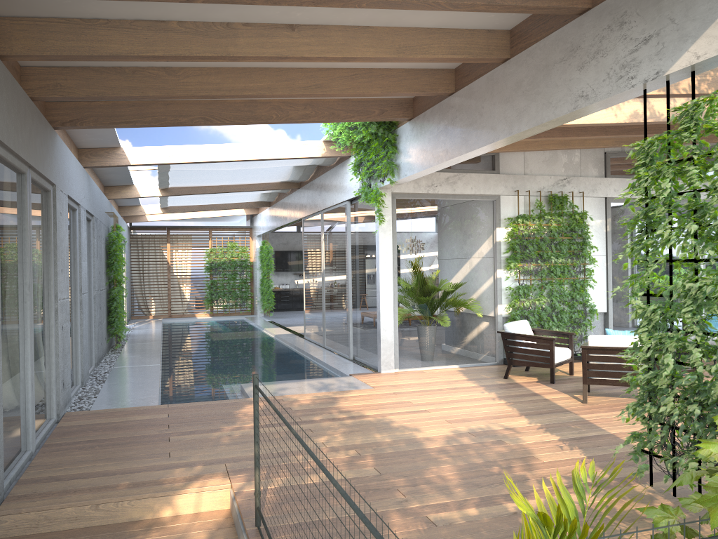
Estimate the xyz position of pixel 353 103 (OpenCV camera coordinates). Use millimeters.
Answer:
(-64, -2028, 7605)

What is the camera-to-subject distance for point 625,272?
10479 mm

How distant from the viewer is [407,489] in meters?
4.30

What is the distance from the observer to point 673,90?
6294 millimetres

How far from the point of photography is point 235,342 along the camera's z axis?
14182mm

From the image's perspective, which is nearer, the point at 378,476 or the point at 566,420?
the point at 378,476

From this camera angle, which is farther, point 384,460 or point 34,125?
point 34,125

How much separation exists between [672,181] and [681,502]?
2.53 meters

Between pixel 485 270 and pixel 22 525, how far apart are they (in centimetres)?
720

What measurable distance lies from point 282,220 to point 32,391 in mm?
11264

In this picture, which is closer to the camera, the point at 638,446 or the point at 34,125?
the point at 638,446

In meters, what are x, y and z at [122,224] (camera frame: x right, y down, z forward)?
(-6.50, -1.24, 17.09)

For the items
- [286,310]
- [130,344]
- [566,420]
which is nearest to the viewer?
[566,420]

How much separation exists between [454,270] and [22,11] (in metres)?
6.69

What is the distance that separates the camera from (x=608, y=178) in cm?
1032

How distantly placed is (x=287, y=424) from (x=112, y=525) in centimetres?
225

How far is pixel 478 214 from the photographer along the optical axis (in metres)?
9.66

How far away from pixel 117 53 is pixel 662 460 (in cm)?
476

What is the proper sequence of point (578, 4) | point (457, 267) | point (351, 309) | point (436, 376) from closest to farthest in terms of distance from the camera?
point (578, 4)
point (436, 376)
point (457, 267)
point (351, 309)

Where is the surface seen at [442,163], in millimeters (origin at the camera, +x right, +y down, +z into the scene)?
(937, -1198, 7013)

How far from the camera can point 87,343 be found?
353 inches

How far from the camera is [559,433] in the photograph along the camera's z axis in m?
5.68

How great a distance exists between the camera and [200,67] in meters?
5.91
